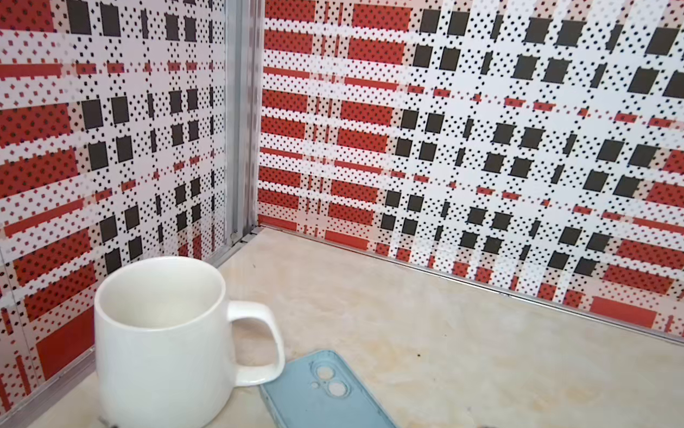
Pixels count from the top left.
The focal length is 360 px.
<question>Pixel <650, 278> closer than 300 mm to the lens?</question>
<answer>nope</answer>
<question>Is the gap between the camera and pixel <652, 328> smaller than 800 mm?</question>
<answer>yep</answer>
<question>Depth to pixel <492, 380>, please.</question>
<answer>335 mm</answer>
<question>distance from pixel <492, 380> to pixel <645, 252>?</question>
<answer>284 mm</answer>
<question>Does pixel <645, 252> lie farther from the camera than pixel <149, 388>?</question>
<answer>yep</answer>
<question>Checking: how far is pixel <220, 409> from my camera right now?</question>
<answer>246 mm</answer>
